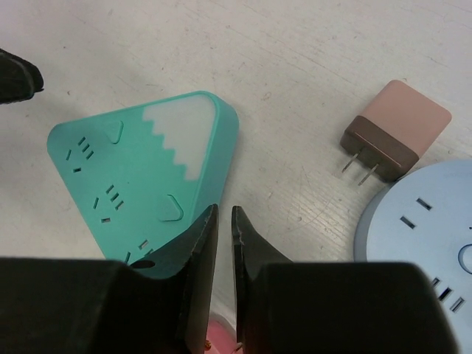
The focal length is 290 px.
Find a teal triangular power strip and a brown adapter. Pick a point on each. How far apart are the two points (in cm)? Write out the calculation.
Teal triangular power strip: pixel (143, 167), depth ≈ 17.1 cm
Brown adapter: pixel (400, 123), depth ≈ 15.9 cm
Difference in the image plane ≈ 14.8 cm
Depth difference = 17.1 − 15.9 = 1.2 cm
Distance = √(difference in the image plane² + depth difference²) = √(14.8² + 1.2²) = 14.8 cm
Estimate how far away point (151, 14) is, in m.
0.245
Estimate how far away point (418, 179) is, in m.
0.149
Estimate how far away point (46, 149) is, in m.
0.239
